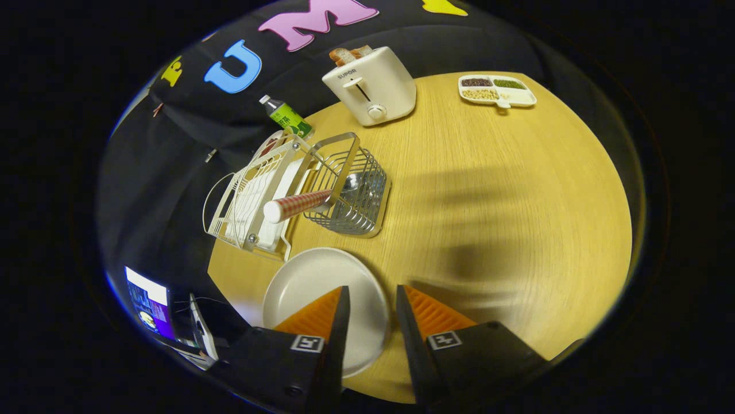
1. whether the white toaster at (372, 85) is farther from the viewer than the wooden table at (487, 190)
Yes.
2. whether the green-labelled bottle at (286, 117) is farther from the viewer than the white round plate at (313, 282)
Yes.
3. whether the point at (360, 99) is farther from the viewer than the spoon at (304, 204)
Yes.
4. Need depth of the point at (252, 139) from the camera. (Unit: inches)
Roughly 31.6 in.
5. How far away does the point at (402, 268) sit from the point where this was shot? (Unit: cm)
Roughly 19.9 cm.
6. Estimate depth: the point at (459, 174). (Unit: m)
Roughly 0.216 m.
